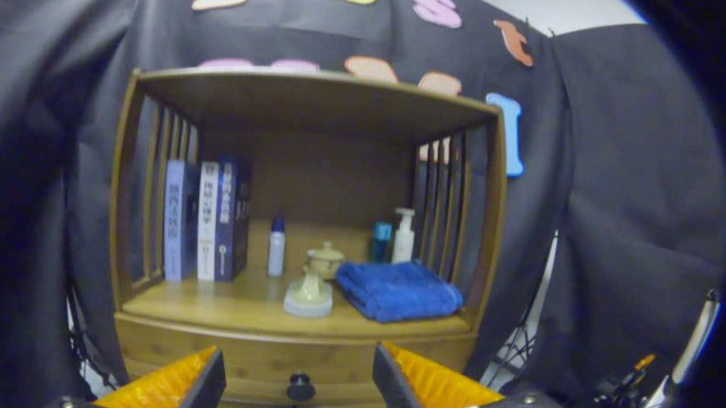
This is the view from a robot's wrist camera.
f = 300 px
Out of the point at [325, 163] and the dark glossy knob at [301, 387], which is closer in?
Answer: dark glossy knob at [301, 387]
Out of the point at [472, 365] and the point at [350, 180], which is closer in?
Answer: point at [350, 180]
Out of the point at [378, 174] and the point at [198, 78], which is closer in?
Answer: point at [198, 78]
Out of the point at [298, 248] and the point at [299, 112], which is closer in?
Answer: point at [299, 112]
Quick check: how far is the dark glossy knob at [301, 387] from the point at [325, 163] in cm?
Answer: 55.7
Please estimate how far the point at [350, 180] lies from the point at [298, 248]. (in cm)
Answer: 22.7
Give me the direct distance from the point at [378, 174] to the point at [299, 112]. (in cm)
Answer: 29.3
